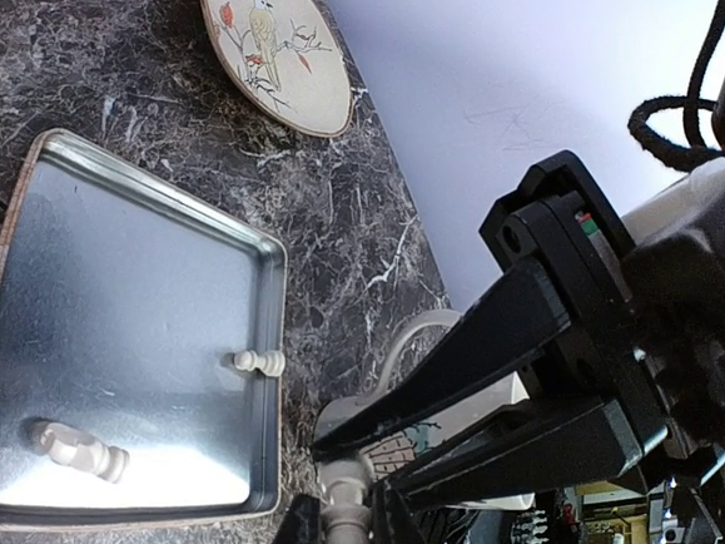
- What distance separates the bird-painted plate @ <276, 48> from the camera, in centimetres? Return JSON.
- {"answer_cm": 32.9}
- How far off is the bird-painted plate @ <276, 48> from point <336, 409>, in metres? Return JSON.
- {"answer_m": 0.295}
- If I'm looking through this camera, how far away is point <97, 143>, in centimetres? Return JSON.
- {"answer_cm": 18.3}
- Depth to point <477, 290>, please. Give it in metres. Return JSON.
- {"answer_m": 0.651}
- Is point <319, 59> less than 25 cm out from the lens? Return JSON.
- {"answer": false}
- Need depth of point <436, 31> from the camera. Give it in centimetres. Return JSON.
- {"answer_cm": 51.5}
